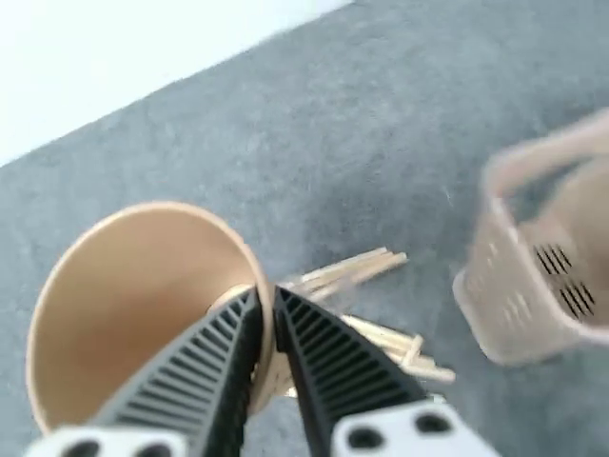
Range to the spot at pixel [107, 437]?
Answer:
72 mm
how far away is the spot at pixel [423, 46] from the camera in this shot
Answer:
356 mm
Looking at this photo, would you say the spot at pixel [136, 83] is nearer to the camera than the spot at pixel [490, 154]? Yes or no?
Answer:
No
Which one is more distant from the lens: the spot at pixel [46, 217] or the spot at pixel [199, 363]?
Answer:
The spot at pixel [46, 217]
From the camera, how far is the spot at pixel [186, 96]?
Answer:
400 mm
